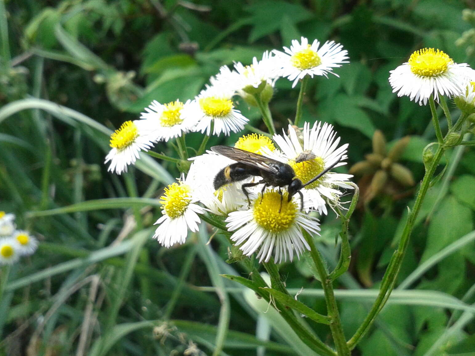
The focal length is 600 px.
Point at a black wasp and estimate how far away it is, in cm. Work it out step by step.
Pixel: (263, 171)
Edges: (211, 149), (319, 177)
Size in pixels = √((319 - 211)² + (177 - 149)²) = 112 px
True size ≈ 2.0 cm
Distance = focal length × true size / size in pixels = 600 × 2.0 / 112 = 10.7 cm
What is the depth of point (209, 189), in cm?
11.2
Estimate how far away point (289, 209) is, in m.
0.107
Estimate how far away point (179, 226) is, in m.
0.113
